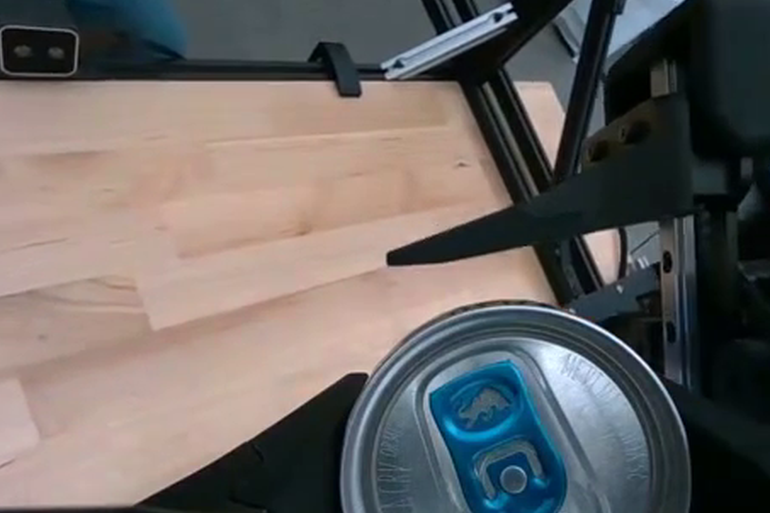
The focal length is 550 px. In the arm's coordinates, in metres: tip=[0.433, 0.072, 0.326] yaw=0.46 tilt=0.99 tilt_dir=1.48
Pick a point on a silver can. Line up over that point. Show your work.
Silver can: pixel (517, 454)
Where the gripper would land: (141, 498)
Gap right in the picture ≈ -0.018 m, ignoring height (the point only appears right of the landing spot because of the viewpoint)
Gap up in the picture ≈ -0.016 m, ignoring height (the point only appears above the landing spot because of the viewpoint)
Picture right, in the arm's axes = (cos(yaw), sin(yaw)) = (cos(0.46), sin(0.46)) = (0.896, 0.444)
Picture up, in the arm's axes = (-sin(yaw), cos(yaw)) = (-0.444, 0.896)
Move = gap right × picture right + gap up × picture up = -0.018 × (0.896, 0.444) + (-0.016) × (-0.444, 0.896) = (-0.009, -0.022) m
Goal = tip + move = (0.433, 0.072) + (-0.009, -0.022) = (0.424, 0.050) m
Length of the move = √((-0.009)² + (-0.022)²) = 0.024 m
Lined up already (within 0.02 m)? 0.024 ≥ 0.02, so no
